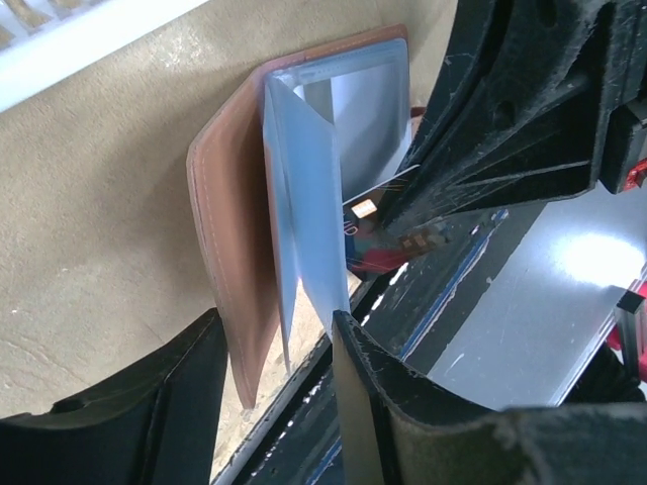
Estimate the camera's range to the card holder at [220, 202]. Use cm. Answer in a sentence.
The distance from the camera to the card holder at [220, 202] is 13.3 centimetres.
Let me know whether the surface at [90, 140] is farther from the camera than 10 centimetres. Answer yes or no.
yes
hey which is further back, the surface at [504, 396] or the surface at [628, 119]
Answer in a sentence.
Of the surface at [504, 396] and the surface at [628, 119], the one sitting further away is the surface at [504, 396].
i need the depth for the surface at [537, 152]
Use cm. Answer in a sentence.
Along the camera's viewing axis, the surface at [537, 152] is 15.3 centimetres out.
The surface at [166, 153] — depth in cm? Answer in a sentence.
The estimated depth of the surface at [166, 153] from the camera is 15.5 centimetres.
